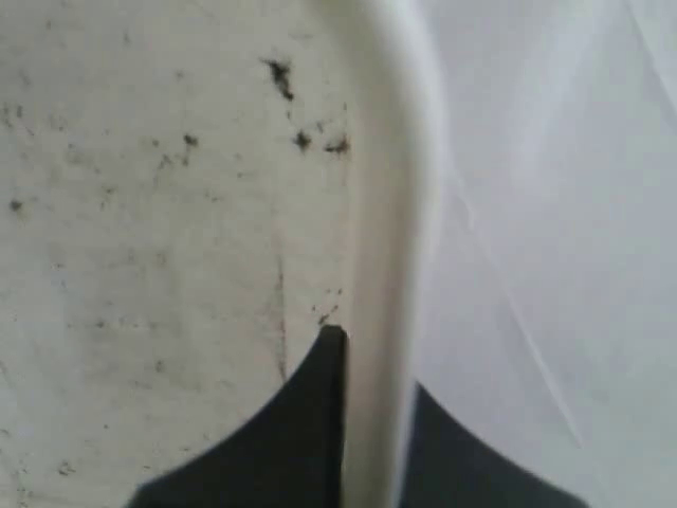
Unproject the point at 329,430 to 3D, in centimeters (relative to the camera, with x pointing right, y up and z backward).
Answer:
(-0.1, -2.8, -7.5)

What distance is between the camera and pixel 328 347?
0.103 m

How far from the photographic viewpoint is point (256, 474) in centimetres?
6.0

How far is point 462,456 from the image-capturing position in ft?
0.221

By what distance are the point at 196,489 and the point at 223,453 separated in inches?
0.40

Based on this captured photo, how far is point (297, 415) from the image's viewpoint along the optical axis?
78 mm

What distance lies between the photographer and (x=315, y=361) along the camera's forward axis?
0.318ft

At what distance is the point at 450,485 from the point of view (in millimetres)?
59

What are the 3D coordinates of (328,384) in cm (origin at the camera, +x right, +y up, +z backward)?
(-0.1, -2.6, -8.8)

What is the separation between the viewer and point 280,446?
2.69 inches

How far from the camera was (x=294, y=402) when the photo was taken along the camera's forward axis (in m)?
0.082

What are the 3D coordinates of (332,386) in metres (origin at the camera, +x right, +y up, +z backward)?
(-0.001, -0.026, -0.089)

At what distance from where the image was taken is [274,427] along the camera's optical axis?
7.4 cm
